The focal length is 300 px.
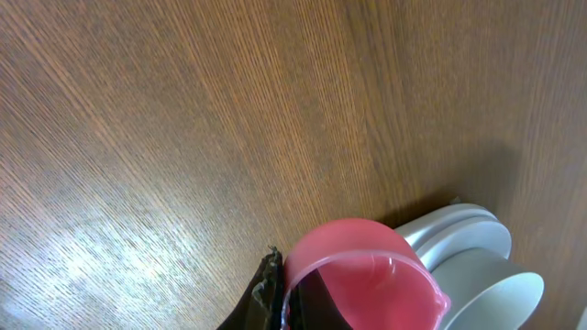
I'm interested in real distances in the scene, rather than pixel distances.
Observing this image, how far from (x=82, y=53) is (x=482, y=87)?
0.296m

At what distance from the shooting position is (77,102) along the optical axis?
0.166 m

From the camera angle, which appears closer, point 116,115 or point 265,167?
point 116,115

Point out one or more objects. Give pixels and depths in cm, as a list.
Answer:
- scoop (362, 274): 10.0 cm

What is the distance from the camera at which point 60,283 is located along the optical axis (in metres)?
0.214

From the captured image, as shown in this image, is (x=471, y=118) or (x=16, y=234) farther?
(x=471, y=118)

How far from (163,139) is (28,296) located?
0.502 ft

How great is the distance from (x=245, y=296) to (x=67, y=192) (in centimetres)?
17.9

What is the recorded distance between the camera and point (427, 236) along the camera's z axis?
28.4 centimetres

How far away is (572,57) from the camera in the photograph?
0.277m

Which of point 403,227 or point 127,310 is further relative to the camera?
point 403,227

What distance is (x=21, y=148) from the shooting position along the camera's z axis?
168 mm

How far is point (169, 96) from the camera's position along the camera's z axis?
0.593 feet

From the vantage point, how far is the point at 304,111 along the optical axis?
0.214 meters

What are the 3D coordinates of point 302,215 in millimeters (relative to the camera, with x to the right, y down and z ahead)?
(7, 43, 257)

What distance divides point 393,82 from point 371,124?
0.117 feet

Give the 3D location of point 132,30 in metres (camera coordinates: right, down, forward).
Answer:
(-0.087, -0.073, 0.160)

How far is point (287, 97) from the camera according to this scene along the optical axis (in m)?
0.205
